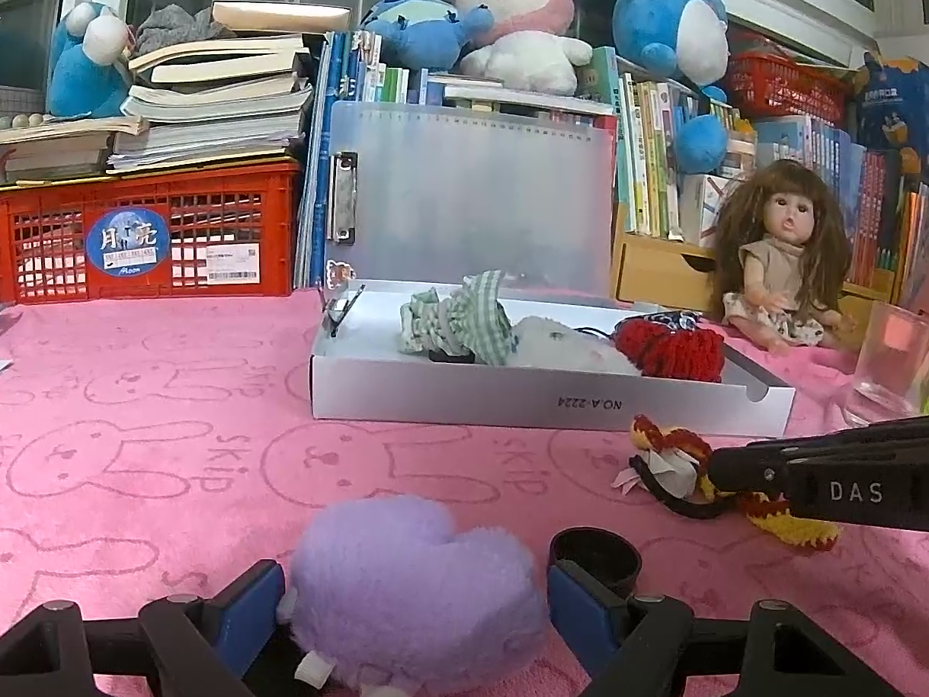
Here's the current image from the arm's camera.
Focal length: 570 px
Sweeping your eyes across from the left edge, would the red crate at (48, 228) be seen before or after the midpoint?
before
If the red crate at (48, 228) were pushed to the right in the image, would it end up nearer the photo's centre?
yes
